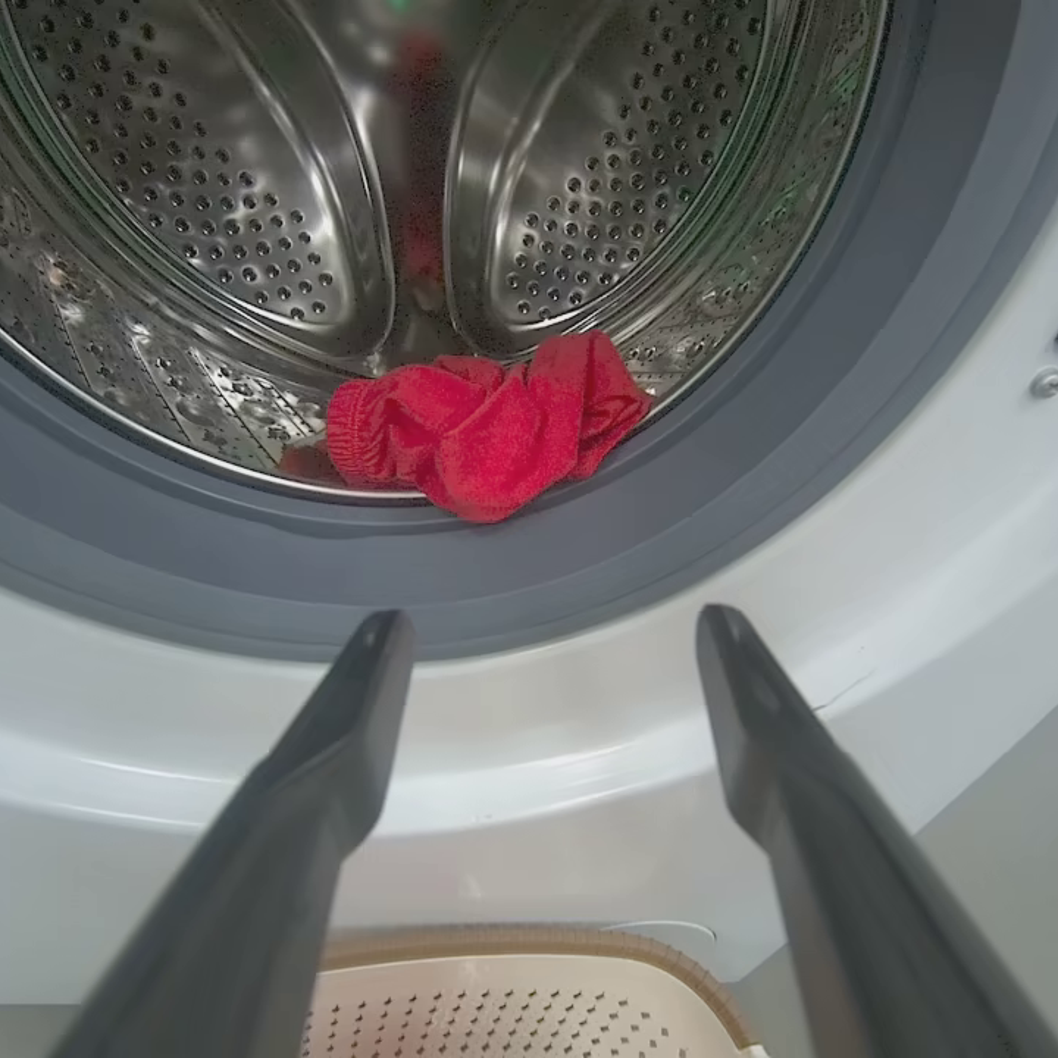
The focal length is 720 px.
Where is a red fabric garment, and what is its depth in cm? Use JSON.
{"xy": [475, 431], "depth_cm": 24.0}
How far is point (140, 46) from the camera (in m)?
0.371
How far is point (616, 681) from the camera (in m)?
0.261
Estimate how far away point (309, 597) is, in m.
0.222
